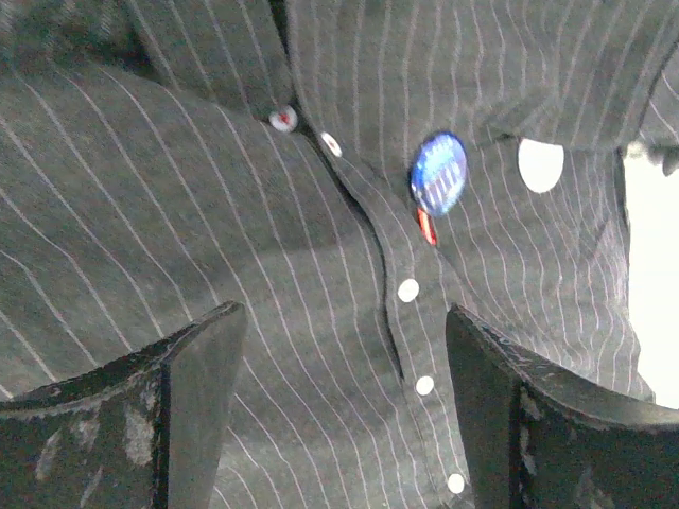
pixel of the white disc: (540, 167)
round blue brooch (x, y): (438, 172)
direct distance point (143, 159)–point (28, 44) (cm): 4
